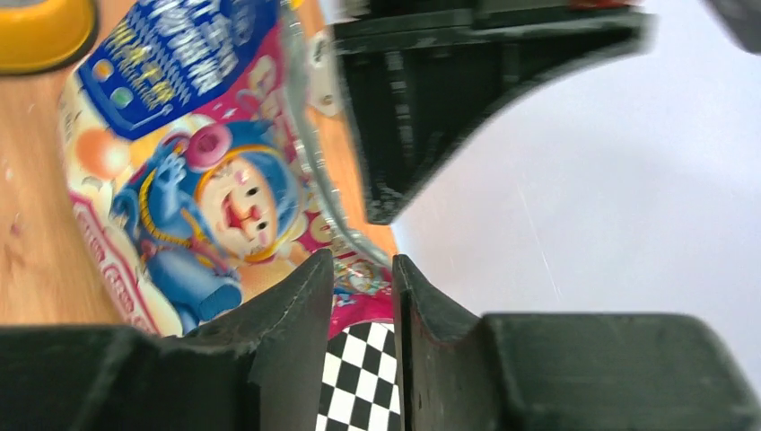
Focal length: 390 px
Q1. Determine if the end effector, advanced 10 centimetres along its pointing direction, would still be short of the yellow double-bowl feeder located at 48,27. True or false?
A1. true

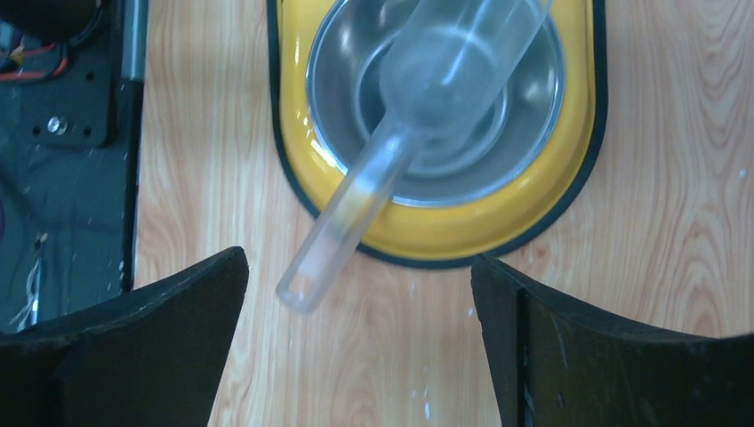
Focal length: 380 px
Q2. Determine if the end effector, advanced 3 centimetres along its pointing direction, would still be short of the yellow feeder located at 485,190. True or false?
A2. true

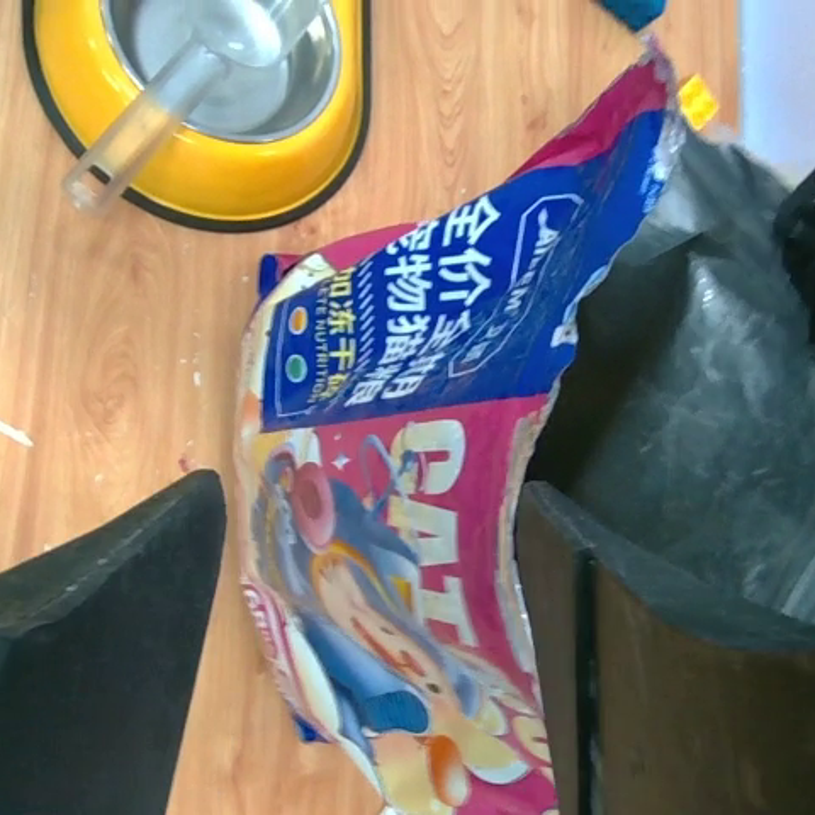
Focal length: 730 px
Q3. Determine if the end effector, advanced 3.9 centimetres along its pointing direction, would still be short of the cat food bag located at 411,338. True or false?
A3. true

